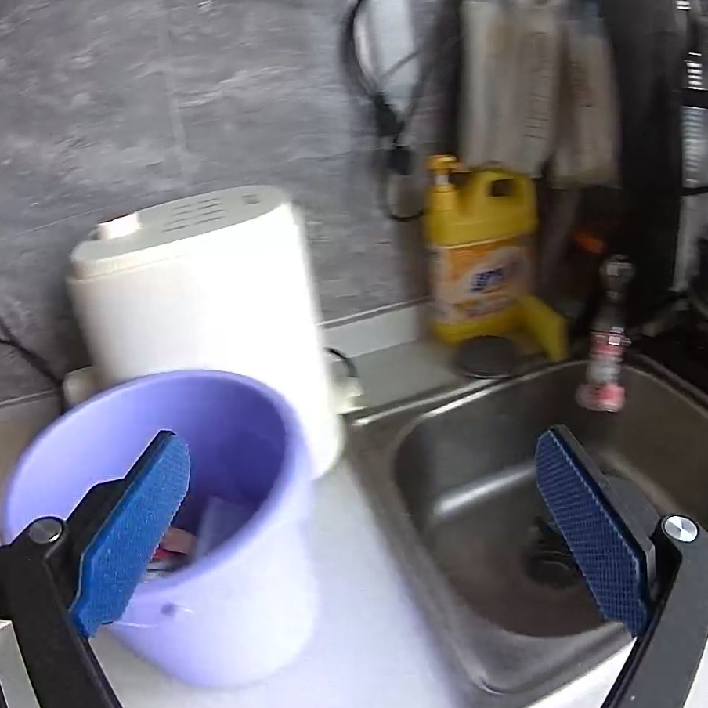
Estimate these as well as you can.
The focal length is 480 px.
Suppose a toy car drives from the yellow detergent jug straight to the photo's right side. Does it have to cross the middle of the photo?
No.
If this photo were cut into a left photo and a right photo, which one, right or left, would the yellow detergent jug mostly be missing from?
Left.
